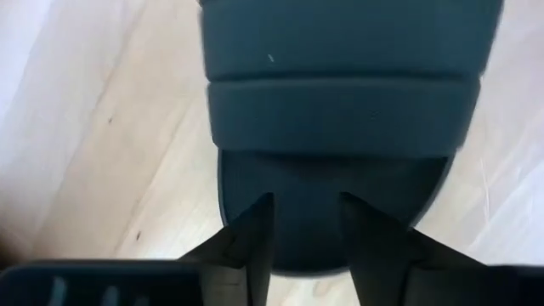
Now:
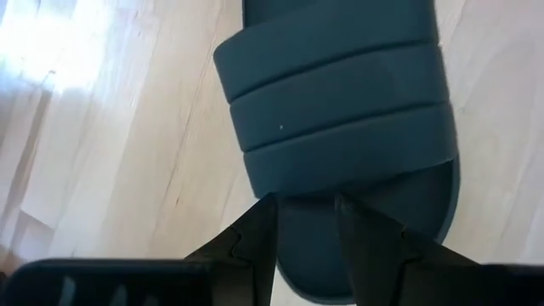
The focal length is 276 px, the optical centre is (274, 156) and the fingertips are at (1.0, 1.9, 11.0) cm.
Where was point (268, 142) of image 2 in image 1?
[247, 75]
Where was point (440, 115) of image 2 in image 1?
[468, 97]
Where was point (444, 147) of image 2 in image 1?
[456, 137]
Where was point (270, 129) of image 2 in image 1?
[254, 60]
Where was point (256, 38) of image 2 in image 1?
out of view
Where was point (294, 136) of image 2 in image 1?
[285, 74]
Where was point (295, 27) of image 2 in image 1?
out of view
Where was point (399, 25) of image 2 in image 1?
out of view
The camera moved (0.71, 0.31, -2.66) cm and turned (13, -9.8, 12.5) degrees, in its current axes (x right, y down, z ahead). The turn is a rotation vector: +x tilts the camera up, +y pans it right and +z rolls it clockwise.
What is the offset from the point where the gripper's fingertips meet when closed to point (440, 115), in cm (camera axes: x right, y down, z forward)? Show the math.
Same point in image 1: (468, 97)
Lens distortion: small
With the camera's turn undone = (468, 97) rotated by (-13, 9.8, -12.5) degrees = (524, 107)
Disparity in x = 524 - 440 = 84 px
Pixels from centre = 524 - 274 = 250 px
Depth = (focal length * move right - pixels from centre * move ahead) / disparity = (276 * 0.71 - 250 * (-2.66)) / 84 = (195.96 - (-665)) / 84 = 860.96 / 84 = 10.2 cm
Right of the camera = (x - centre x) * depth / focal length = (440 - 274) * 10.2 / 276 = 6.1 cm
Down from the camera = (y - centre y) * depth / focal length = (115 - 156) * 10.2 / 276 = -1.5 cm
Offset = (right, down, depth) - fingertips = (6.1, -1.5, 10.2) - (1.0, 1.9, 11.0) = (5.1, -3.4, -0.8) cm
Would closing now pinch that exact spot? no
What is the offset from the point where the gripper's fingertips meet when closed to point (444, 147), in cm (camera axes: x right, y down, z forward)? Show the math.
Same point in image 1: (456, 137)
Lens distortion: small
With the camera's turn undone = (456, 137) rotated by (-13, 9.8, -12.5) degrees = (528, 151)
Disparity in x = 528 - 444 = 84 px
Pixels from centre = 528 - 274 = 254 px
Depth = (focal length * move right - pixels from centre * move ahead) / disparity = (276 * 0.71 - 254 * (-2.66)) / 84 = (195.96 - (-675.64)) / 84 = 871.6 / 84 = 10.4 cm
Right of the camera = (x - centre x) * depth / focal length = (444 - 274) * 10.4 / 276 = 6.4 cm
Down from the camera = (y - centre y) * depth / focal length = (147 - 156) * 10.4 / 276 = -0.3 cm
Offset = (right, down, depth) - fingertips = (6.4, -0.3, 10.4) - (1.0, 1.9, 11.0) = (5.4, -2.2, -0.6) cm
Would closing now pinch that exact spot? no
